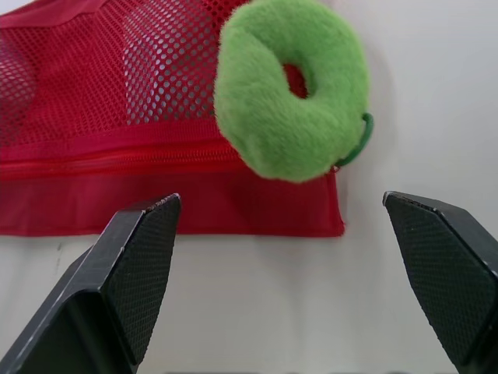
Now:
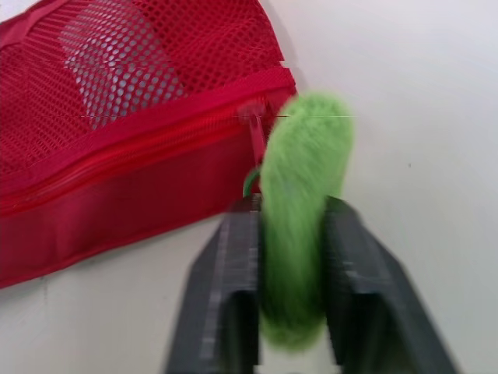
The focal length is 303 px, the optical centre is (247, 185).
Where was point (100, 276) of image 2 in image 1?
hidden
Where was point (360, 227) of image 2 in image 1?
on the gripper
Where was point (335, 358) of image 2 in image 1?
on the gripper
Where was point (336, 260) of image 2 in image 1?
on the gripper
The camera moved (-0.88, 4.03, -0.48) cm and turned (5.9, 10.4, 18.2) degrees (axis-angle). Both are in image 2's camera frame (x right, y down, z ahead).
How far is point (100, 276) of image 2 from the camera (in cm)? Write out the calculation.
In image 1: hidden, so can't triangulate
Depth by eye ≈ 13.1 cm
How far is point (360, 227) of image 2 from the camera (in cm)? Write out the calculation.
In image 1: it moves with the camera, so can't triangulate
Depth by eye ≈ 7.1 cm
